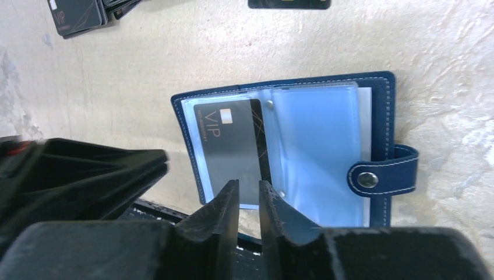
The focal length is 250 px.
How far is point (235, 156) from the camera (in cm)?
19.5
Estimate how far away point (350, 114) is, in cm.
13.3
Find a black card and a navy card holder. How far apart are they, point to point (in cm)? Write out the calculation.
Black card: at (230, 123), depth ≈ 18.5 cm
Navy card holder: at (297, 133), depth ≈ 16.1 cm
Gap across the image ≈ 4.5 cm
Depth gap = 18.5 - 16.1 = 2.4 cm
Distance = sqrt(gap across the image^2 + depth gap^2) = sqrt(4.5^2 + 2.4^2) = 5.1 cm
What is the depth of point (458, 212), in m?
0.153
